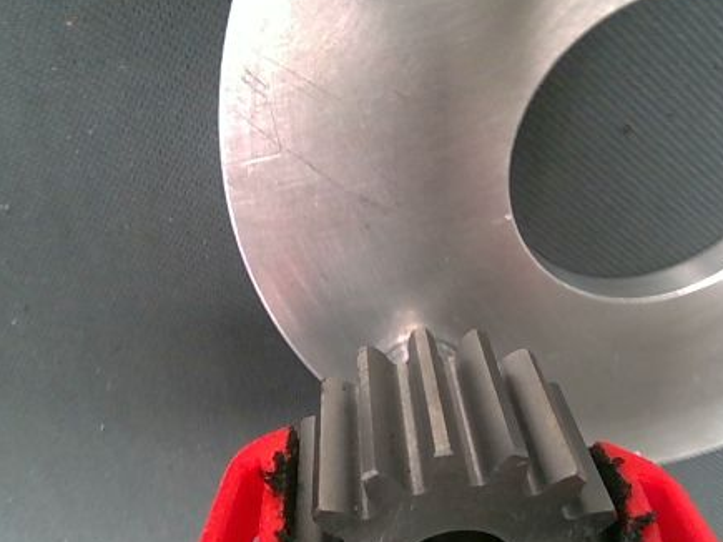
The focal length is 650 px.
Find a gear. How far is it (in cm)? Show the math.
Pixel: (457, 509)
Opposite edges: (297, 488), (608, 498)
Size in pixels = √((608 - 297)² + (498 - 488)²) = 311 px
Physical size ≈ 3.9 cm
Depth = focal length · physical size / size in pixels = 650 · 3.9 / 311 = 8.2 cm
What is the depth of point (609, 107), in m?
0.102
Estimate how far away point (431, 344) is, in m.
0.090
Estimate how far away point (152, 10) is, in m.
0.091
